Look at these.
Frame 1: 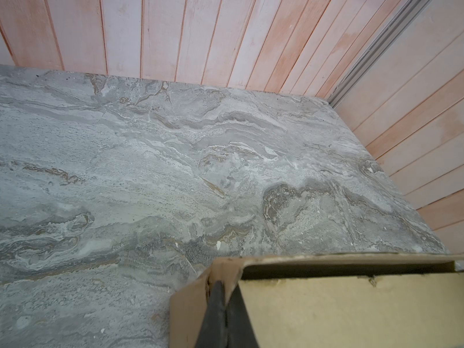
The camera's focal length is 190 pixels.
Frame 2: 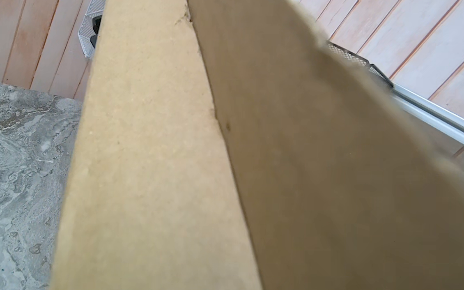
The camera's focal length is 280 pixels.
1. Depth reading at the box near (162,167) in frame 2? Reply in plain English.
Along the camera's viewing axis, the box near (162,167) in frame 2 is 7.7cm out.
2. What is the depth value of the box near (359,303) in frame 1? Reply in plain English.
Along the camera's viewing axis, the box near (359,303) in frame 1 is 12.7cm out.
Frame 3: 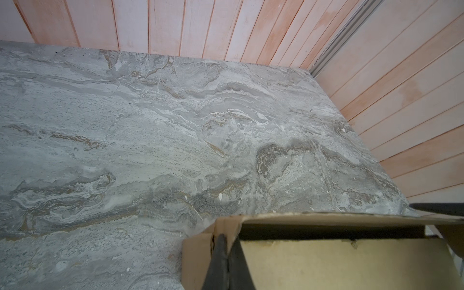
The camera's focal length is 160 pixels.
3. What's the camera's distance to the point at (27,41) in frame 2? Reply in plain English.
Measured from the camera, the point at (27,41) in frame 2 is 53.2cm away.
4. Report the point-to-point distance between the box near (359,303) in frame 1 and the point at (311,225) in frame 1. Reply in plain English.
Measured point to point, the box near (359,303) in frame 1 and the point at (311,225) in frame 1 are 27.3cm apart.
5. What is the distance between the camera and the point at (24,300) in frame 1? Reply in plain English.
The point at (24,300) in frame 1 lies at roughly 18.3cm from the camera.
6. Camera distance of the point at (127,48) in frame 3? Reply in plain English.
The camera depth at the point at (127,48) in frame 3 is 38.7cm.
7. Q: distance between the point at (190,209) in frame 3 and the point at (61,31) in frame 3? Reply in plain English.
distance from the point at (190,209) in frame 3 to the point at (61,31) in frame 3 is roughly 40.7cm
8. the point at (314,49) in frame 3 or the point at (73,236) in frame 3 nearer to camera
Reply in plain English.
Comparing how far the point at (314,49) in frame 3 and the point at (73,236) in frame 3 are from the camera, the nearer is the point at (73,236) in frame 3.
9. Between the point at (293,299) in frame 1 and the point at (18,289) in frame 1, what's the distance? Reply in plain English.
Going straight from the point at (293,299) in frame 1 to the point at (18,289) in frame 1 covers 26.6cm.
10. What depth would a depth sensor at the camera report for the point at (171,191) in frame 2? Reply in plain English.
The point at (171,191) in frame 2 sits 7.3cm from the camera.
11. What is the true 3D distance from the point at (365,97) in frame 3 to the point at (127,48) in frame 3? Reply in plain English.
The estimated distance from the point at (127,48) in frame 3 to the point at (365,97) in frame 3 is 81.9cm.
